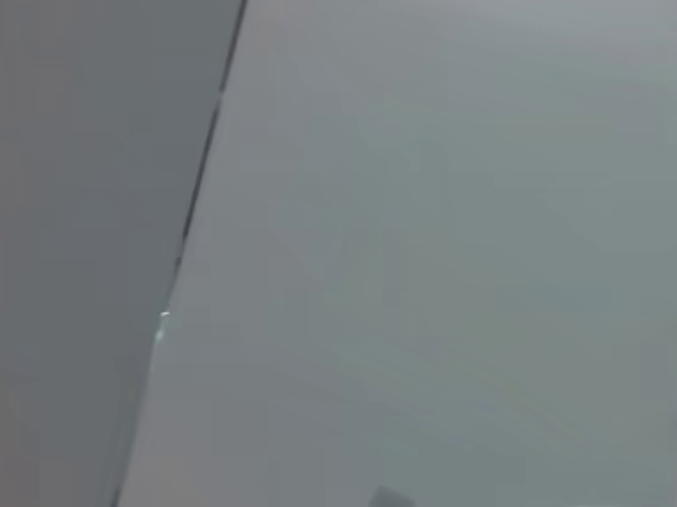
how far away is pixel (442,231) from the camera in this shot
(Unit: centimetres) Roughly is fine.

84

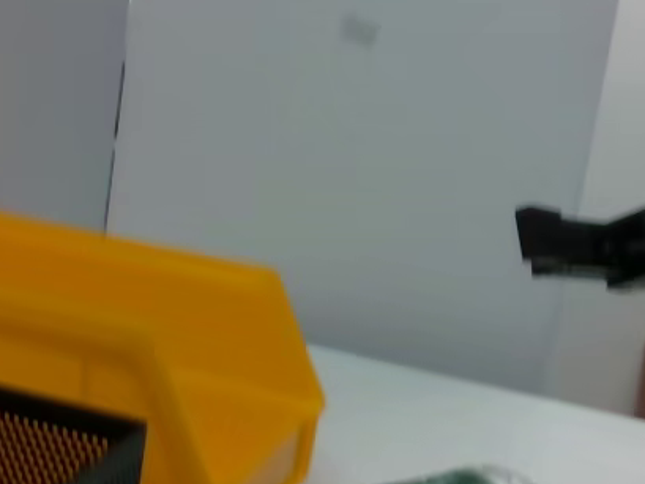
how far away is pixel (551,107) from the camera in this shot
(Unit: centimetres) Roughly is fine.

83

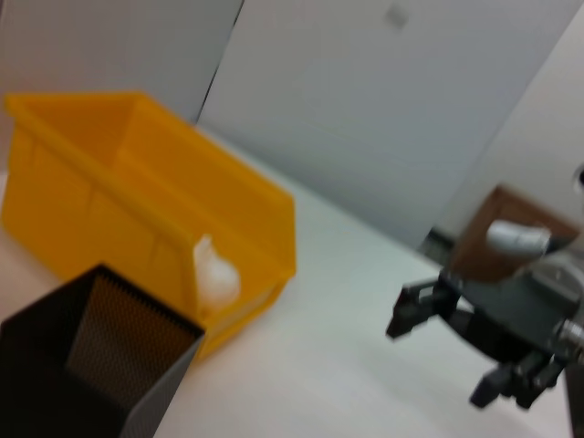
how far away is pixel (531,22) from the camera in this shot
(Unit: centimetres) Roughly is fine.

74

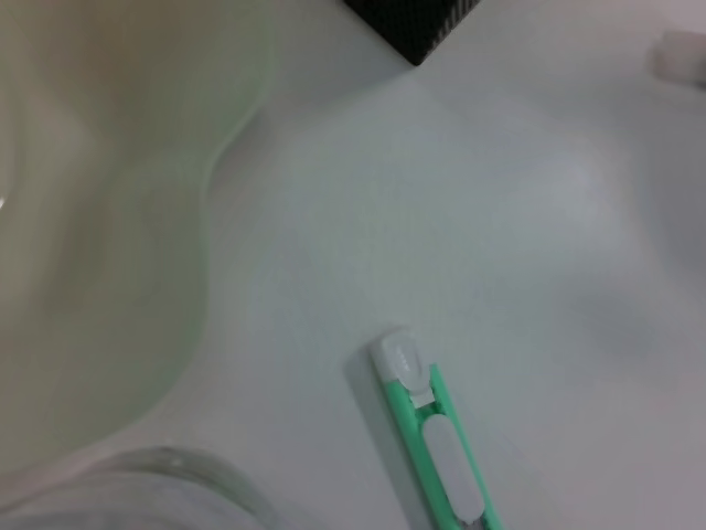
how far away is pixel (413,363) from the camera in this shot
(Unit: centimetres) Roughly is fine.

20

